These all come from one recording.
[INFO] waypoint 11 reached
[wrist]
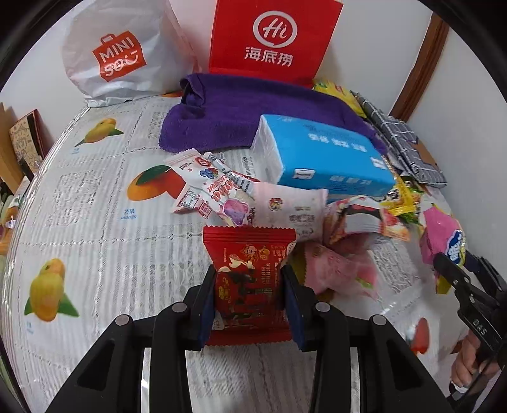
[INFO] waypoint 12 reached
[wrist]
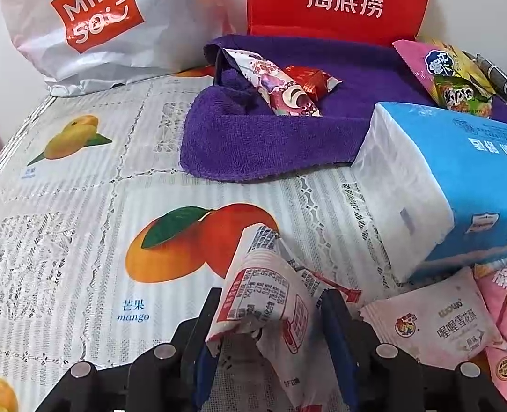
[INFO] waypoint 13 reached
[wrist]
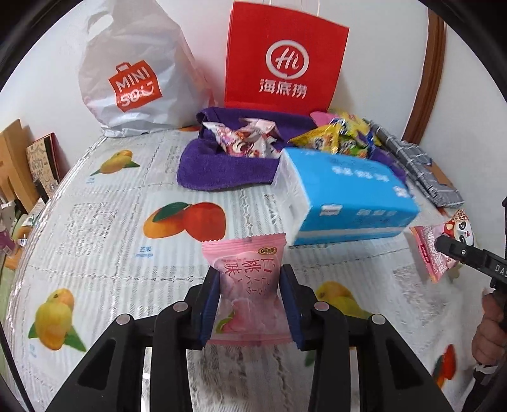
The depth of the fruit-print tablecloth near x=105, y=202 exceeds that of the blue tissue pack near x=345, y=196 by 1.6 inches.
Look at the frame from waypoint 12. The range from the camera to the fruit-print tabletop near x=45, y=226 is 6.1 inches.
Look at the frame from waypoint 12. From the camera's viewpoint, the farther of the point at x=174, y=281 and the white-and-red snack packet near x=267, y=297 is the point at x=174, y=281.
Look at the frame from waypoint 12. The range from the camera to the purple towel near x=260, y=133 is 6.3 inches.
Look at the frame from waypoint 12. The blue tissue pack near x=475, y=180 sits 3.8 inches from the camera.
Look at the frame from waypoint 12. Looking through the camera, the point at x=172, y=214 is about 6.3 inches away.
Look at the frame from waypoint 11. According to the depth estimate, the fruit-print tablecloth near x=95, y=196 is 6.2 inches from the camera.
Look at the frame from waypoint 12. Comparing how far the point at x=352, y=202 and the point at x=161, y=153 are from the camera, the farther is the point at x=161, y=153.
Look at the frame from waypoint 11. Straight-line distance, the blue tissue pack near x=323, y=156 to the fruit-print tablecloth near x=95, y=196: 9.1 inches.
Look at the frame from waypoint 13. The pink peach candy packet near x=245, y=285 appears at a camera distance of 4.3 inches.
